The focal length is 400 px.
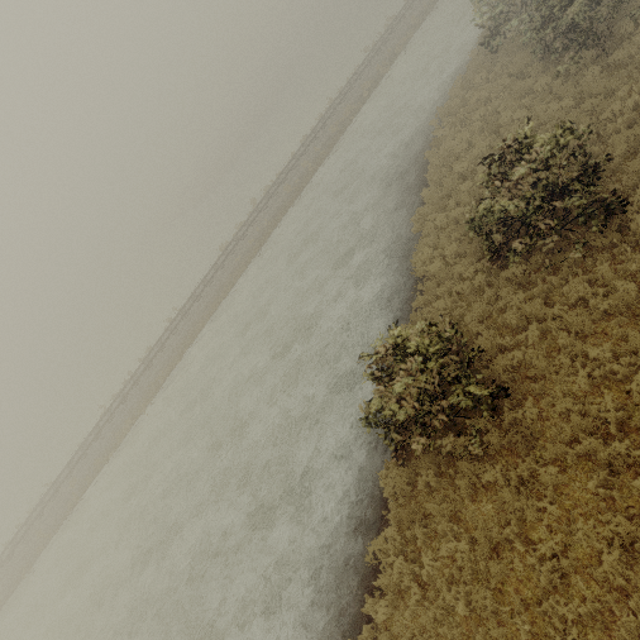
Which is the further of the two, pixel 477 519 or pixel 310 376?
pixel 310 376

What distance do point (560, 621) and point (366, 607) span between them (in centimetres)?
373

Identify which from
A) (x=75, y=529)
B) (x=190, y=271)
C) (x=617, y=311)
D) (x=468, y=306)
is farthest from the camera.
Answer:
(x=190, y=271)

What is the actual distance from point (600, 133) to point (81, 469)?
31172mm

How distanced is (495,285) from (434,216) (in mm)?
4633

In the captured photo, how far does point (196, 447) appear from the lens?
18.9 meters

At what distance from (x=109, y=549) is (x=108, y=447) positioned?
759cm

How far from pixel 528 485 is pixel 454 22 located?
101 ft

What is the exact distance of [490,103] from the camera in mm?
17105

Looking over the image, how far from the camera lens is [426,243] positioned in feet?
47.0

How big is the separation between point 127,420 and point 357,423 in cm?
1906

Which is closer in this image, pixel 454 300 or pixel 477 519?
pixel 477 519

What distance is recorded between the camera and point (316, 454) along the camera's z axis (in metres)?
13.1

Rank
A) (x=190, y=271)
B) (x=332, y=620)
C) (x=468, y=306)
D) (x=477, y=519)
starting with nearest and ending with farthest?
(x=477, y=519), (x=332, y=620), (x=468, y=306), (x=190, y=271)

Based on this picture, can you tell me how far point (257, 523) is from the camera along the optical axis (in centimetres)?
1328

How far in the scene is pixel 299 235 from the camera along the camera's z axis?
24776mm

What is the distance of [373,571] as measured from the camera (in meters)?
9.50

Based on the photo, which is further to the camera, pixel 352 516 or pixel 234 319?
pixel 234 319

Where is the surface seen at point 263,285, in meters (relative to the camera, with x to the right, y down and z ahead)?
(-3.48, -2.16, 24.33)

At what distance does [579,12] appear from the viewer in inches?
506

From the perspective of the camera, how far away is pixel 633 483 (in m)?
7.02

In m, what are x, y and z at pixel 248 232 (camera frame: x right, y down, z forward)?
(-5.43, -6.66, 29.87)

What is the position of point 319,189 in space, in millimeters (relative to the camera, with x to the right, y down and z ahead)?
(-112, -8902, 27014)
